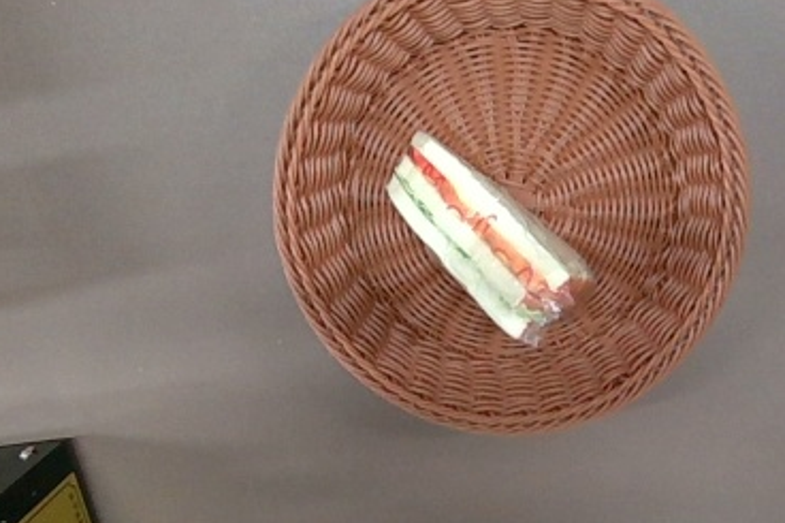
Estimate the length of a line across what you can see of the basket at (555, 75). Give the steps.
Physical span ~ 28.8 cm
Opposite edges: (300, 88), (722, 299)
Apparent span = sqrt((722 - 300)**2 + (299 - 88)**2) = 472 px
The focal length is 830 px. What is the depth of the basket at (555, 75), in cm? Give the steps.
Distance from the camera = focal length * physical span / apparent span = 830 * 28.8 / 472 = 50.6 cm
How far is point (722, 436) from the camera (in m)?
0.624
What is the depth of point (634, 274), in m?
0.567
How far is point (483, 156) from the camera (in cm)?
53.6
